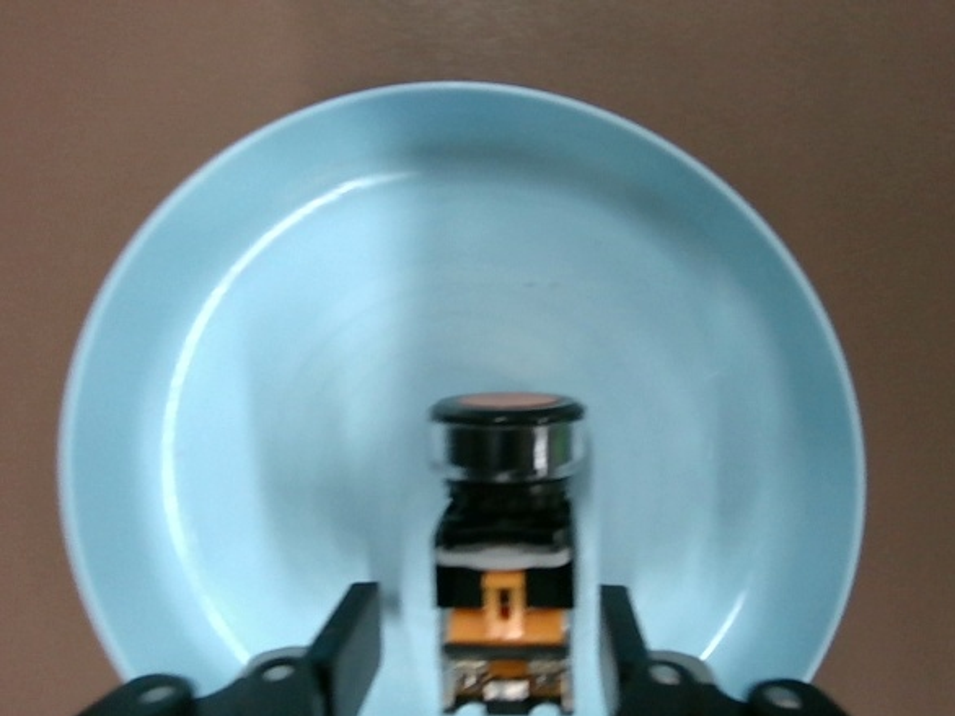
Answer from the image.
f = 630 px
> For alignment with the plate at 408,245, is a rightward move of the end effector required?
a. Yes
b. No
b
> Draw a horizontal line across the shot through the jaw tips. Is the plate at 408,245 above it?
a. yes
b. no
a
